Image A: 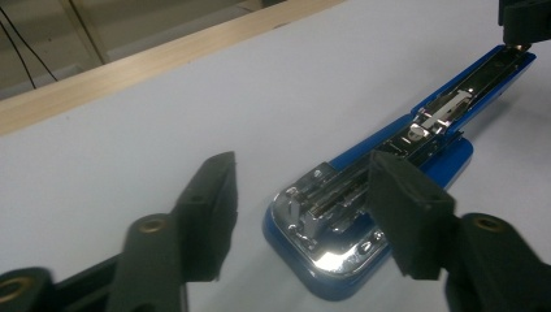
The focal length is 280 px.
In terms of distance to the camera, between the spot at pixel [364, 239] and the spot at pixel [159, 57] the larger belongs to the spot at pixel [159, 57].
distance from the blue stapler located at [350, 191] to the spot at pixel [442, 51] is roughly 22.7 centimetres
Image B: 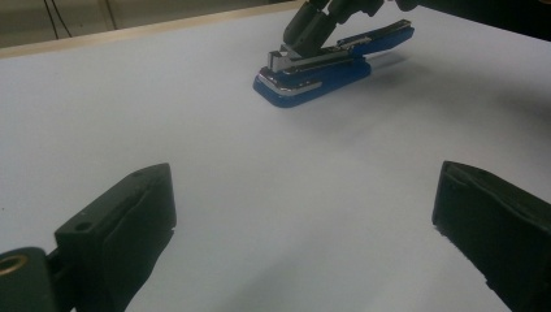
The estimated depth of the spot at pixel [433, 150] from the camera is 23.5 centimetres.
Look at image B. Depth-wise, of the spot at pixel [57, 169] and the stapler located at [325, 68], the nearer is the spot at pixel [57, 169].
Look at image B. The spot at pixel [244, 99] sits 27.3 centimetres from the camera.
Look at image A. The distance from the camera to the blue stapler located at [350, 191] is 12.7 centimetres.
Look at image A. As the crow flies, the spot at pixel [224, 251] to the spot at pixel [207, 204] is 1.9 centimetres.
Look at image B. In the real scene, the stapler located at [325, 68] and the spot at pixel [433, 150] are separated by 12.9 centimetres, point to point.
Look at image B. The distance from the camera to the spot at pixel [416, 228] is 17.8 centimetres.
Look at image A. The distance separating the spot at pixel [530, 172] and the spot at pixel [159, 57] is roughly 35.0 centimetres.
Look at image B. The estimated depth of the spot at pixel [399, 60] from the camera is 36.0 centimetres.
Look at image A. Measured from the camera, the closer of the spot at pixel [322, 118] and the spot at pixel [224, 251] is the spot at pixel [224, 251].
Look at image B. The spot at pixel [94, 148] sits 21.3 centimetres from the camera.
